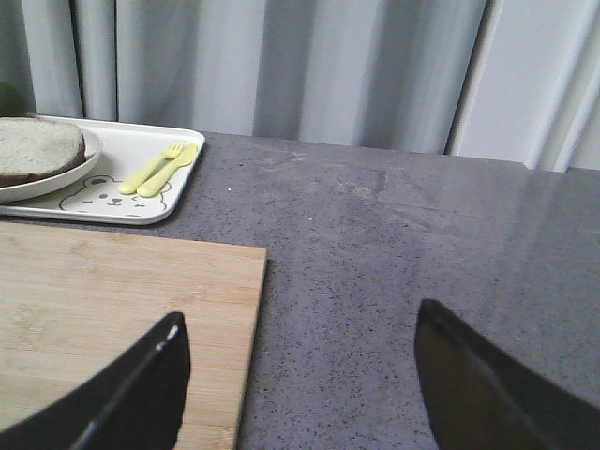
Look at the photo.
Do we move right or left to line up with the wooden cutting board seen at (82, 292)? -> Horizontally, the wooden cutting board seen at (82, 292) is offset from the gripper to the left.
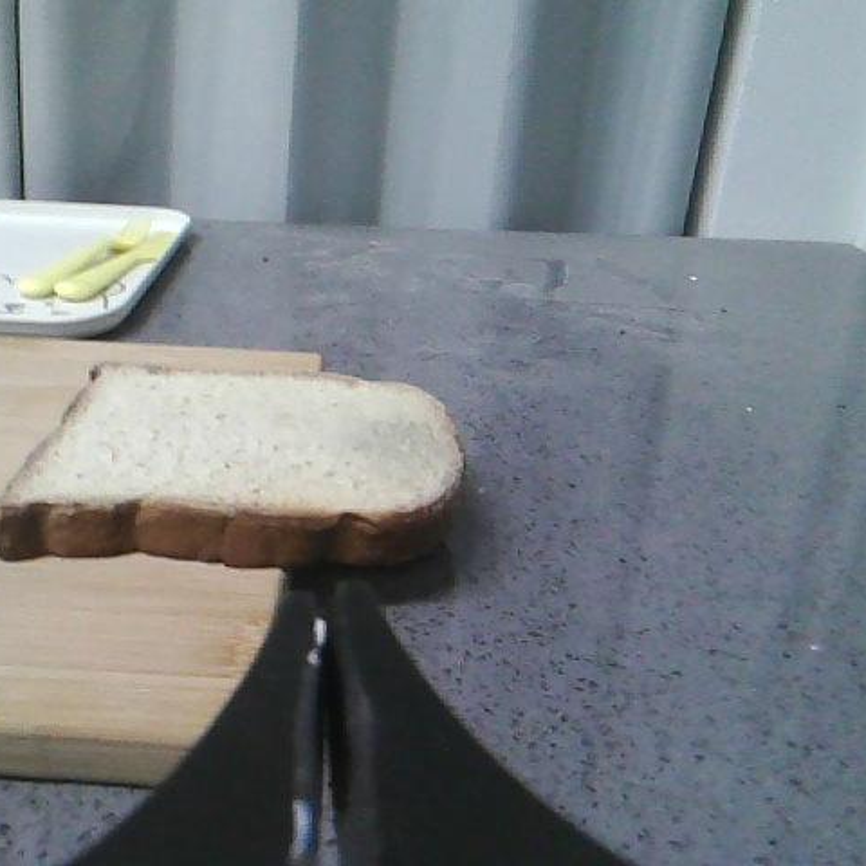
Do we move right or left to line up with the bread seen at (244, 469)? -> Horizontally, the bread seen at (244, 469) is offset from the gripper to the left.
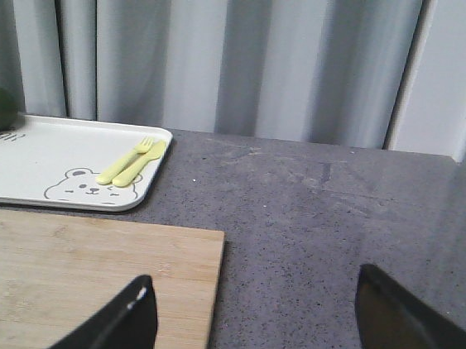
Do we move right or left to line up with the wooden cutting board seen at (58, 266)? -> Horizontally, the wooden cutting board seen at (58, 266) is offset from the gripper to the left.
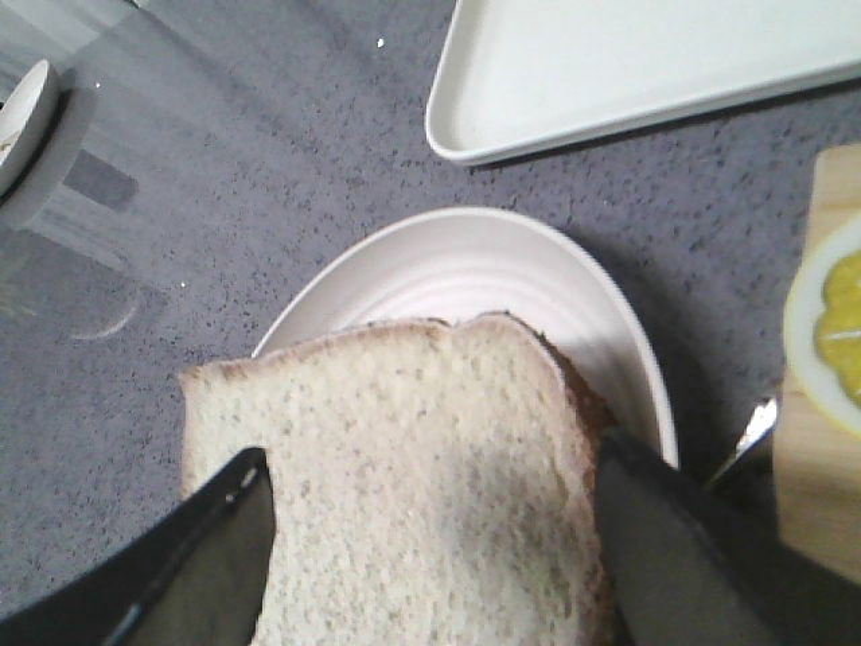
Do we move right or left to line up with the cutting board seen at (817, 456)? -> Horizontally, the cutting board seen at (817, 456) is offset from the gripper to the right.
